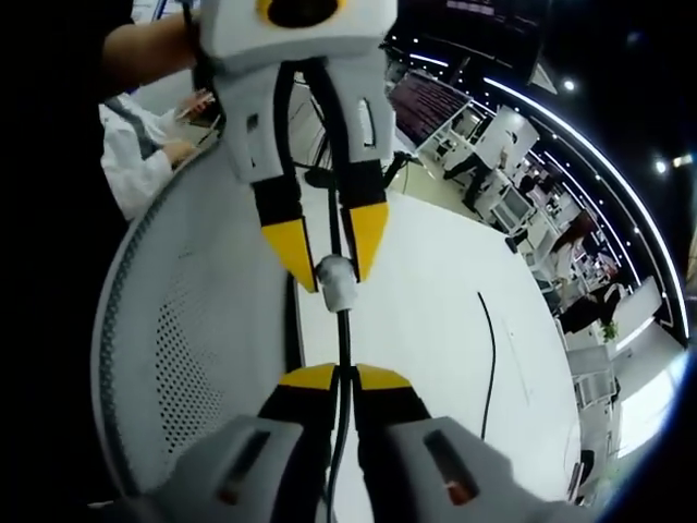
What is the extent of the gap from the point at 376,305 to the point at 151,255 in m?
0.354

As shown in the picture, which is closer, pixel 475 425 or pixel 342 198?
pixel 342 198

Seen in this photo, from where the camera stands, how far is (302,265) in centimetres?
11.7

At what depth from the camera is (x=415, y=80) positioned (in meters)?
0.602

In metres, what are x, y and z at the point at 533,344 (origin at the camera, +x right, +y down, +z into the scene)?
(0.635, 0.276, 0.556)

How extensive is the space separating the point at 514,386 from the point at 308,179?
0.751 m

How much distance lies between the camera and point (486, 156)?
3045 mm

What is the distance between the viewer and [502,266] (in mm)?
767

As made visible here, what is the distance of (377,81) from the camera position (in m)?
0.085

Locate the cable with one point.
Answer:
(342, 350)

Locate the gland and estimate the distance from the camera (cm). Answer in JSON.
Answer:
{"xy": [335, 277], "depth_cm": 12.0}

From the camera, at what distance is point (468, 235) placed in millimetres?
765

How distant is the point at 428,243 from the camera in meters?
0.597

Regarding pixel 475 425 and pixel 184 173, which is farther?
pixel 475 425

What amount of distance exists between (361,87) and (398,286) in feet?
1.304

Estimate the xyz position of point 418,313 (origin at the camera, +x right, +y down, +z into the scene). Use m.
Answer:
(0.140, 0.097, 0.428)

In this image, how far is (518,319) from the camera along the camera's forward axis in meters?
0.597

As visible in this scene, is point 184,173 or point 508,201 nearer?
point 184,173

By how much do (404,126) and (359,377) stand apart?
0.703 metres
